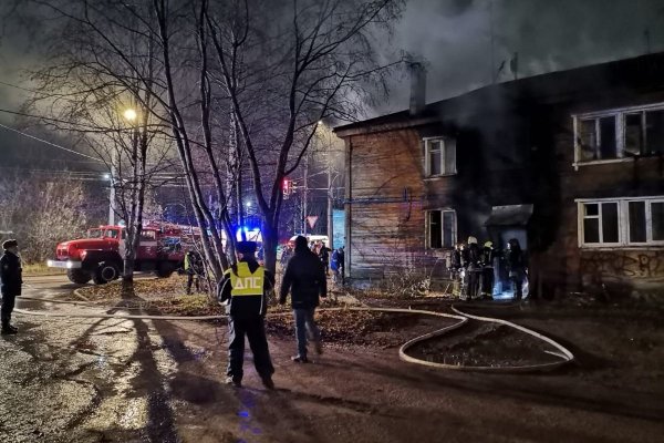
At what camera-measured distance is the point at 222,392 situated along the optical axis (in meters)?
5.25

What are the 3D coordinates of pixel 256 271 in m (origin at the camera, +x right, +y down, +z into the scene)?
(-0.91, 0.61, 5.56)

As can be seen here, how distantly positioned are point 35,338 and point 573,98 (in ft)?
48.3

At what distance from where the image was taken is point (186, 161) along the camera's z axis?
10828 mm

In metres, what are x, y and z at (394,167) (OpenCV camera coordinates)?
(2.36, -2.02, 17.39)

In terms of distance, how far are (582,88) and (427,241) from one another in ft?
22.2

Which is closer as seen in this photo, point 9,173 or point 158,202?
point 158,202

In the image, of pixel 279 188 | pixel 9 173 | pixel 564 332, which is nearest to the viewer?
pixel 564 332

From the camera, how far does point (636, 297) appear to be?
12664 mm

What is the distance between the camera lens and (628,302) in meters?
12.5

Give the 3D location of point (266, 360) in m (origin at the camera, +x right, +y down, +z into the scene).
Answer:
(-0.77, 1.63, 5.41)

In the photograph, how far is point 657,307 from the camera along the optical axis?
11.8 m

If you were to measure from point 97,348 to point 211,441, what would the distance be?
4635 millimetres

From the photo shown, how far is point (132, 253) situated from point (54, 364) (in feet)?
33.6

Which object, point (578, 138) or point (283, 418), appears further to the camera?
point (578, 138)

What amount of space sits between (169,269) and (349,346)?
15.9m

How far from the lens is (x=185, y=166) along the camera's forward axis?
10969mm

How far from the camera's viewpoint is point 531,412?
4.53 meters

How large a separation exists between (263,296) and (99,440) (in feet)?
7.30

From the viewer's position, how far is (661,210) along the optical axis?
1277 cm

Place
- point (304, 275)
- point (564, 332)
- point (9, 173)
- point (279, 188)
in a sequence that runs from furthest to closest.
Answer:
point (9, 173) > point (279, 188) > point (564, 332) > point (304, 275)

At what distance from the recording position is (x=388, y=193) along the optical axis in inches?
688

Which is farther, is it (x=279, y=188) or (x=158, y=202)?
(x=158, y=202)
